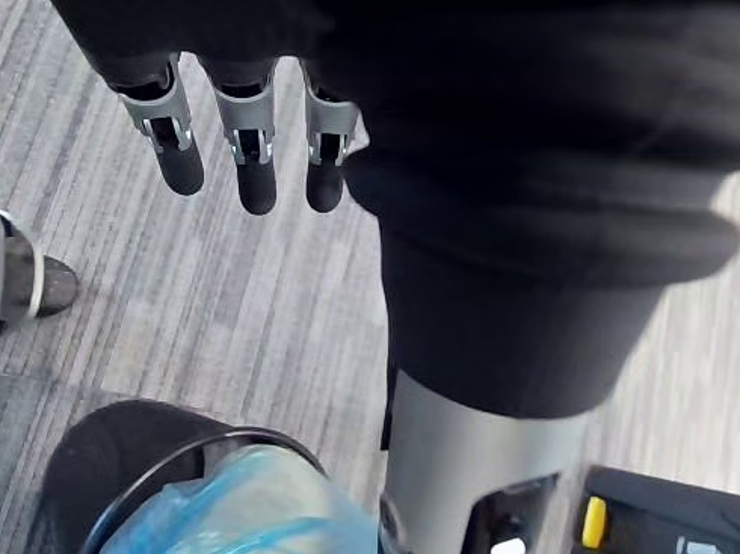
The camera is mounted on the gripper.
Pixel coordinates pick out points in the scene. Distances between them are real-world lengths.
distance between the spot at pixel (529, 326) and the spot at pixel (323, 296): 0.601 m
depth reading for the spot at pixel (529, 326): 0.066 m
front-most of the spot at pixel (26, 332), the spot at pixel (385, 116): The spot at pixel (385, 116)
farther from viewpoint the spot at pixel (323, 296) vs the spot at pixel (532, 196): The spot at pixel (323, 296)
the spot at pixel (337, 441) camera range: 0.676 m
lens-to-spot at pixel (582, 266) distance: 0.061 m
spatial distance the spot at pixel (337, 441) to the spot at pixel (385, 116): 0.667 m
